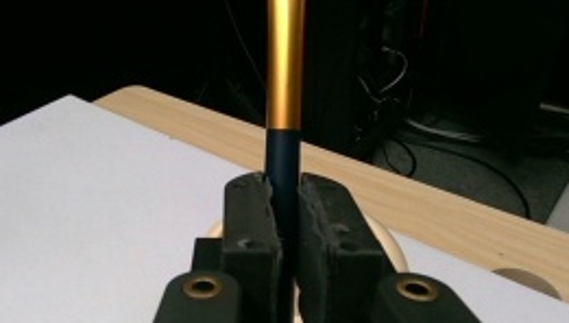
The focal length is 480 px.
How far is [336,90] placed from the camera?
148.1cm

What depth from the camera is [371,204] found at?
0.439 metres

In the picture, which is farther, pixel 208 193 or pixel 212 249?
pixel 208 193

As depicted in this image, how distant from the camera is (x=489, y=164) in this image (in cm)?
163.8

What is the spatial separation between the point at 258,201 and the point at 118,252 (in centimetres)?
31.0

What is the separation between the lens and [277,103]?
0.286ft

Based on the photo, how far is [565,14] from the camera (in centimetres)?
119.9

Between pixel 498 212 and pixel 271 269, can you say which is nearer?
pixel 271 269

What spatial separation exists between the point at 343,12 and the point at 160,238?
1145 mm

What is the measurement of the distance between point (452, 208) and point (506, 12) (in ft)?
3.699

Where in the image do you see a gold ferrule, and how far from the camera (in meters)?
(280, 46), 0.085 meters

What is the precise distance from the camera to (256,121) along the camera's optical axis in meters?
1.517

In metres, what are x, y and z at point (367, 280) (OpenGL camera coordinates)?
(0.012, -0.018, -0.072)

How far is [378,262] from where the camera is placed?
0.237 ft

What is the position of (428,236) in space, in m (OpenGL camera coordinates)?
(0.117, -0.062, -0.401)

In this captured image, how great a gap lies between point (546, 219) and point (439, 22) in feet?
2.335

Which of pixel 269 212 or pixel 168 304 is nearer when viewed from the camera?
pixel 168 304

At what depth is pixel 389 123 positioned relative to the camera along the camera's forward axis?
5.406ft
